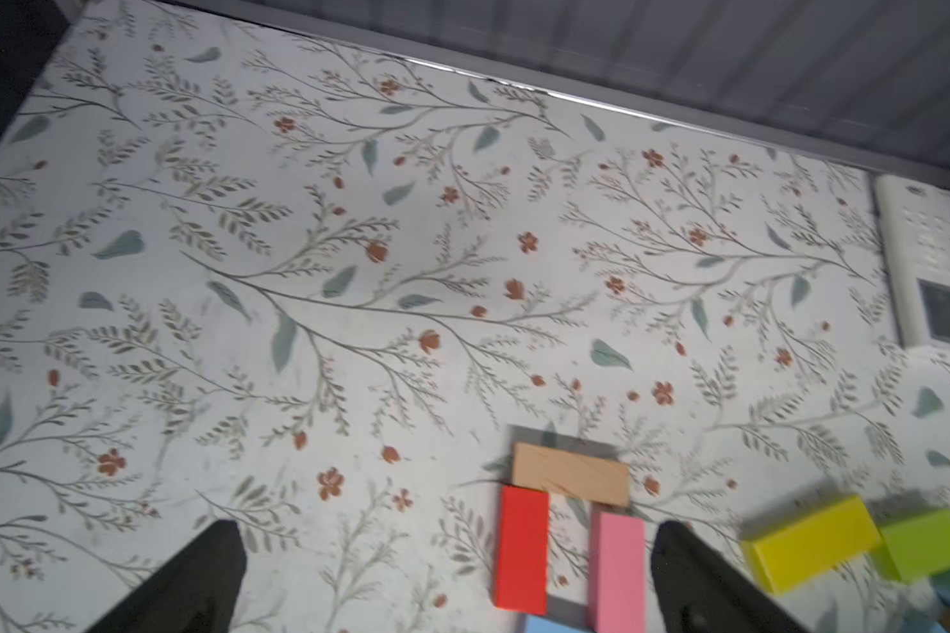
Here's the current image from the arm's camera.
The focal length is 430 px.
Prompt: Would you say the red block seen at [520, 584] is wider than 4 centimetres? Format: JSON
Response: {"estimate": false}

Prompt: How far is the red block seen at [520, 584] from me, looking through this camera? Report lengths in centimeters. Format: JSON
Response: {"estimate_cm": 24.6}

